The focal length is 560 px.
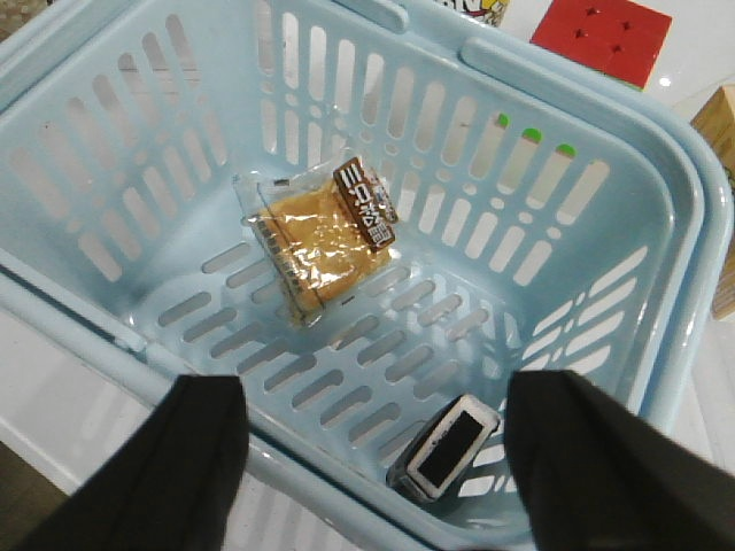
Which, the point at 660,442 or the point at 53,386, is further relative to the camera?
the point at 53,386

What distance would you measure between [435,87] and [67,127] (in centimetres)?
19.3

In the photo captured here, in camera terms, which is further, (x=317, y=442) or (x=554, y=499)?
(x=317, y=442)

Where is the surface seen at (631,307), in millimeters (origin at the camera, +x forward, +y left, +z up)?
(248, -117, -20)

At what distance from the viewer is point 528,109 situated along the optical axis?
28.9 centimetres

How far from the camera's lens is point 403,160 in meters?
0.366

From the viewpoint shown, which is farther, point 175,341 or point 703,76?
point 703,76

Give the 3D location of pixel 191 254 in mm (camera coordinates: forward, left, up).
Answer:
(415, 126, 6)

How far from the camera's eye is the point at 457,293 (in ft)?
1.369

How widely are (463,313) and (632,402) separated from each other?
208mm

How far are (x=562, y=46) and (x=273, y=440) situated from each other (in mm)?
361

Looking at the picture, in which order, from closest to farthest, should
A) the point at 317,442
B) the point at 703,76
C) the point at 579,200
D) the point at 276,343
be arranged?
the point at 579,200 → the point at 317,442 → the point at 276,343 → the point at 703,76

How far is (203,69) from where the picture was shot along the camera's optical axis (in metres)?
0.355

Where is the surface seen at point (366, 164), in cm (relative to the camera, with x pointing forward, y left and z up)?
(36.1, -0.2, 6.2)

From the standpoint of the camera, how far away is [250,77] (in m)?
0.375

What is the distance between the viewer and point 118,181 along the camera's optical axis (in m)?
0.342

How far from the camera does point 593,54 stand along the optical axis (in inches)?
16.44

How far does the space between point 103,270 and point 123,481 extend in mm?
316

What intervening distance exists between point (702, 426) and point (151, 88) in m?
0.417

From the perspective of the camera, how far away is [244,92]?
386 mm

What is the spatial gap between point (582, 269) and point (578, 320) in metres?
0.039

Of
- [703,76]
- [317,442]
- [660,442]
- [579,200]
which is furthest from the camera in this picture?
[703,76]

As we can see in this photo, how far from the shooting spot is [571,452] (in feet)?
0.292
